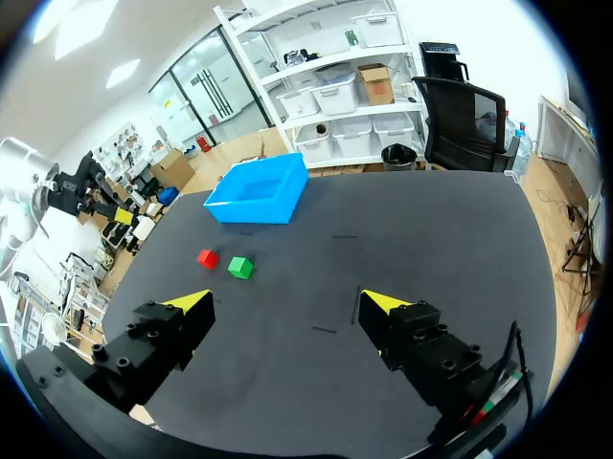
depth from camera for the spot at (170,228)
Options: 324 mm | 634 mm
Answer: 634 mm
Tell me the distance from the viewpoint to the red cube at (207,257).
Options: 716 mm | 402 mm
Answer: 402 mm
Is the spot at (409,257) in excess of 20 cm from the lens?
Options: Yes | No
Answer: Yes
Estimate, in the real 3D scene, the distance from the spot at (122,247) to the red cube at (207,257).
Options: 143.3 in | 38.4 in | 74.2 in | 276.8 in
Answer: 143.3 in
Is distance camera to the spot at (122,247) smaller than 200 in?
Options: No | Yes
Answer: Yes
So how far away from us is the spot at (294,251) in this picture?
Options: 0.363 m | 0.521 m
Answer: 0.363 m
